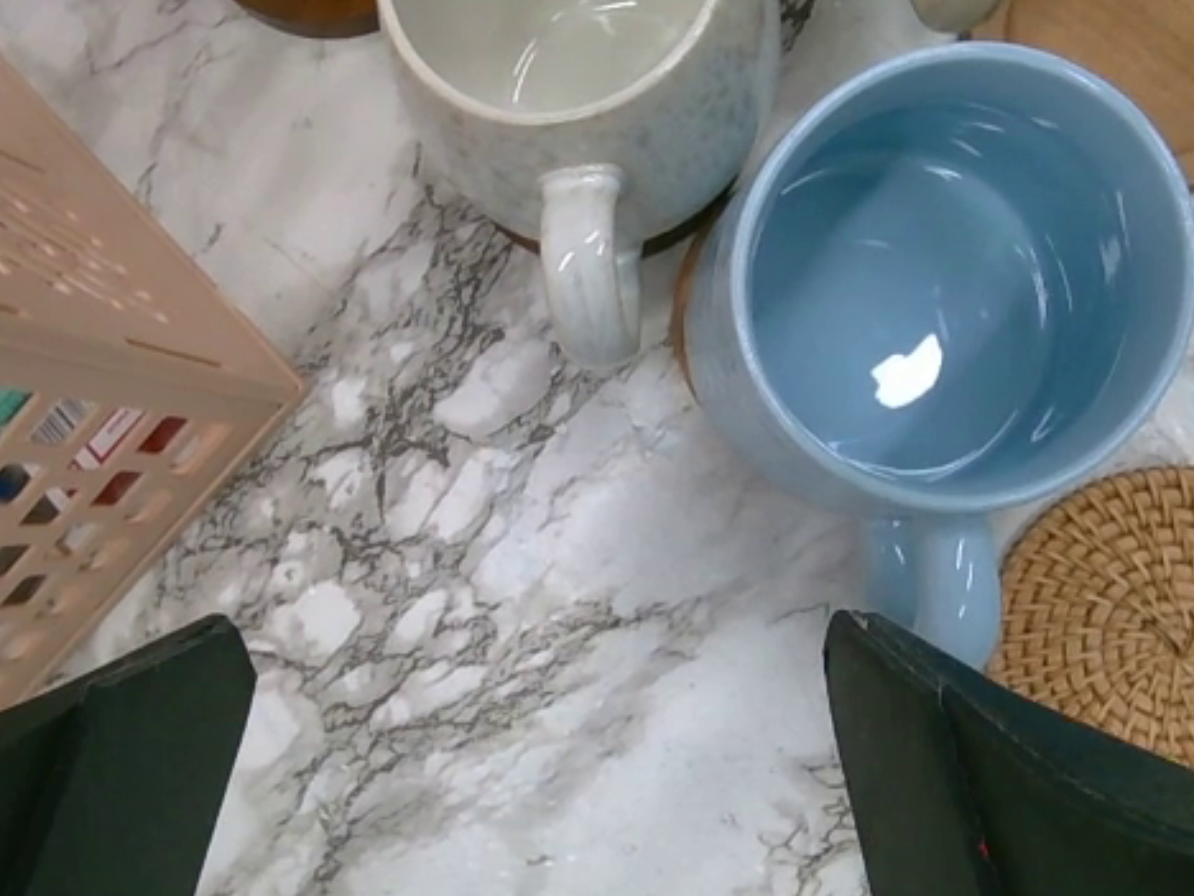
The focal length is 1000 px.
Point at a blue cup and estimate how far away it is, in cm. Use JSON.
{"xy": [945, 292], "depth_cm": 26.9}
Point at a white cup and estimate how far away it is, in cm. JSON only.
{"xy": [582, 31], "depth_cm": 28.3}
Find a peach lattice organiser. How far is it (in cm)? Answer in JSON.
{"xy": [8, 389], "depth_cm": 21.1}
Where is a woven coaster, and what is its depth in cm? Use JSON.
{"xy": [1190, 613], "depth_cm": 26.5}
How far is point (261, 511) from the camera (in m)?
0.32
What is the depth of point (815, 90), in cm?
28.9
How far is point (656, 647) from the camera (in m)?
0.30
